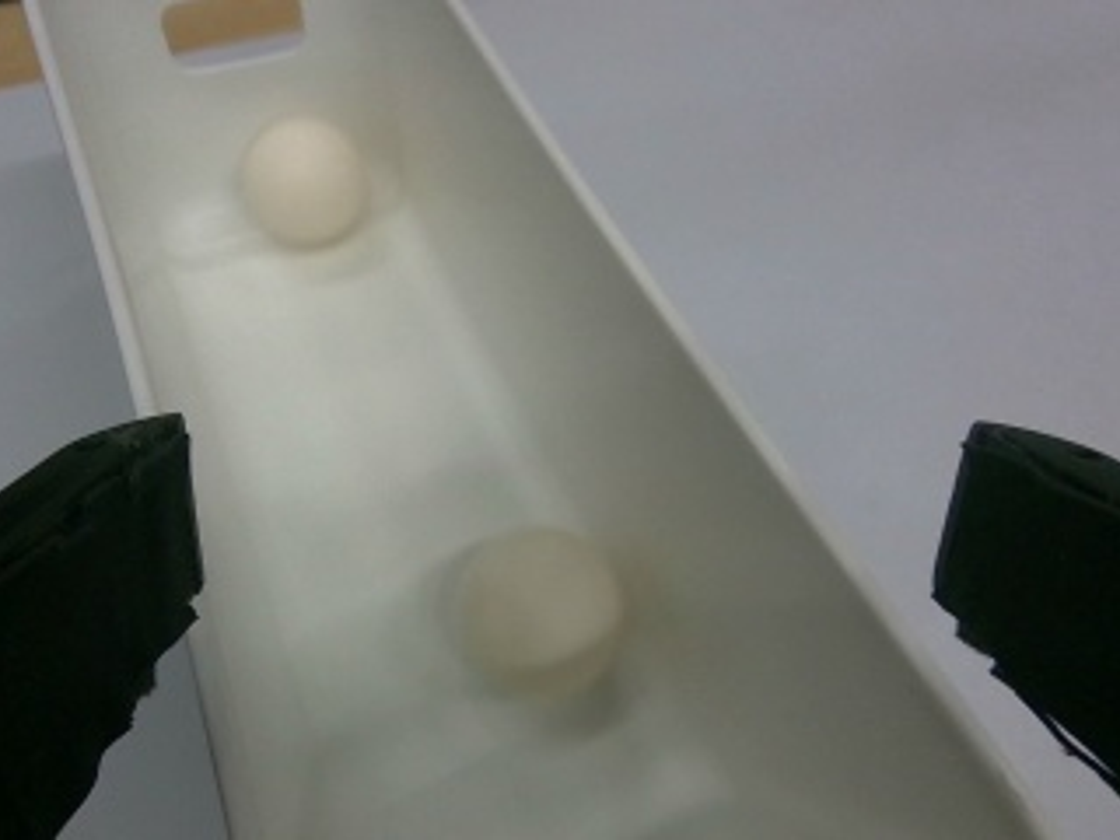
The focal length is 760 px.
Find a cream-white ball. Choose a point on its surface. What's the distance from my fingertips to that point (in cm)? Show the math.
Where the fingertips would meet: pixel (561, 471), depth ≈ 11.4 cm
Cream-white ball: pixel (302, 173), depth ≈ 26.3 cm
Forward = object depth - fingertip depth = 26.3 - 11.4 = 14.9 cm
Right of the fingertips ≈ -7.7 cm
Down from the fingertips ≈ -9.3 cm
Straight-line distance = √(forward² + right² + down²) = √(14.9² + (-7.7)² + (-9.3)²) = 19.2 cm
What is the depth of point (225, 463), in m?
0.222
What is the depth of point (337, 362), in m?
0.242
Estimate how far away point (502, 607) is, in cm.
19.7
